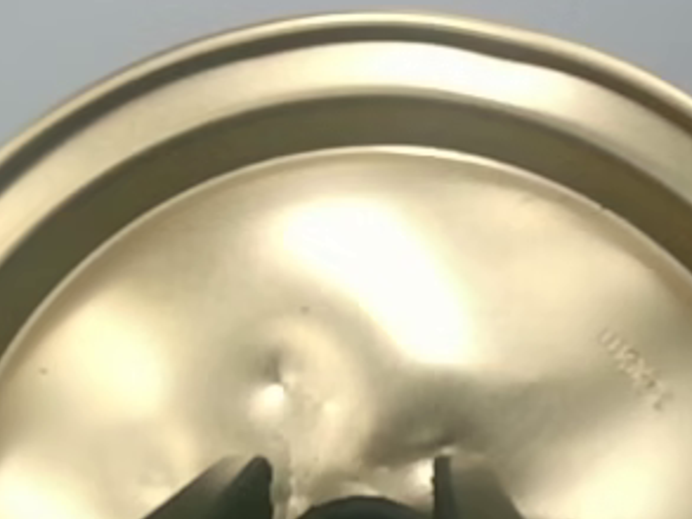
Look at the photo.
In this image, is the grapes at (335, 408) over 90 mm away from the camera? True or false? no grapes in view
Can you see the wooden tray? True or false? false
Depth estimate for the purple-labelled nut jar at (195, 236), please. no purple-labelled nut jar in this image
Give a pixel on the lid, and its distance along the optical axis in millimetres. (390, 343), 140 mm
